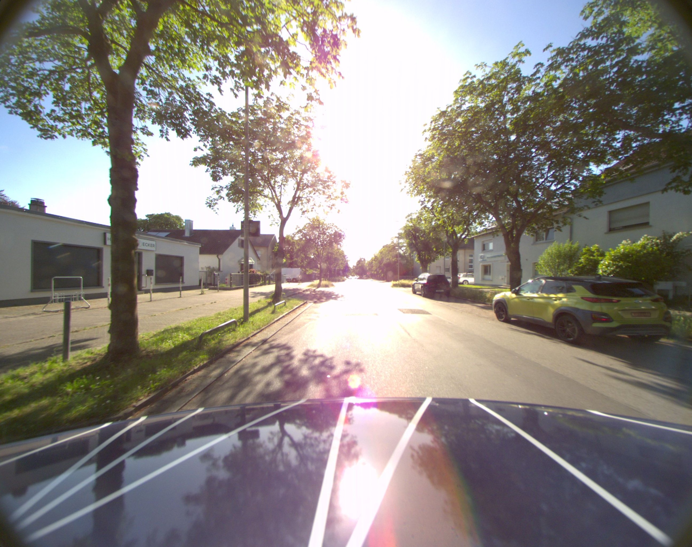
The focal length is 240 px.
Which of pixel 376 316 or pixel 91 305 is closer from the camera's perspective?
pixel 376 316

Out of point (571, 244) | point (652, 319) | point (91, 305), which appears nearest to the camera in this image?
point (652, 319)

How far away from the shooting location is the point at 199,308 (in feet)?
34.5

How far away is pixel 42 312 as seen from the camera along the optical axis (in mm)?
8419

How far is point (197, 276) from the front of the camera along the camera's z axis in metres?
19.0

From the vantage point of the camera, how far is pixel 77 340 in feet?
18.0

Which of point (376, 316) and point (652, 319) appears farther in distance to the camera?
point (376, 316)

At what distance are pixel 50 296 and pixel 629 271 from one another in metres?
25.5

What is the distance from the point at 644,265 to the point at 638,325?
1068 centimetres

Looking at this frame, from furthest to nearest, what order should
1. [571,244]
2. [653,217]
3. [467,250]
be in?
[467,250], [571,244], [653,217]

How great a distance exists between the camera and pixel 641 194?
13.5 m

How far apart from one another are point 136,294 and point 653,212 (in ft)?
93.5

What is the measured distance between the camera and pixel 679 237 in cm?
1168

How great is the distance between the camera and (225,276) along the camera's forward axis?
23.2 metres

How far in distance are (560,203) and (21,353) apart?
1883 centimetres

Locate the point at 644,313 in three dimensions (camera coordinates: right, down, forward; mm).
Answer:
(6122, 769, 5004)

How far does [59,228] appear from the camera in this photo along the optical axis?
992 centimetres

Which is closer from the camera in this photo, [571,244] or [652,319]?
[652,319]

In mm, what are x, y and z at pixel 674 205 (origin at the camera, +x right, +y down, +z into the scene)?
(16525, -3580, 12287)

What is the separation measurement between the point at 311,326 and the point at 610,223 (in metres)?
19.8

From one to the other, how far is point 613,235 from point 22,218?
28798 mm

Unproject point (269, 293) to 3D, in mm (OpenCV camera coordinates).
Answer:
(-5796, 1282, 18091)

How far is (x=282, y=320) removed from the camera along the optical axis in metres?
8.45
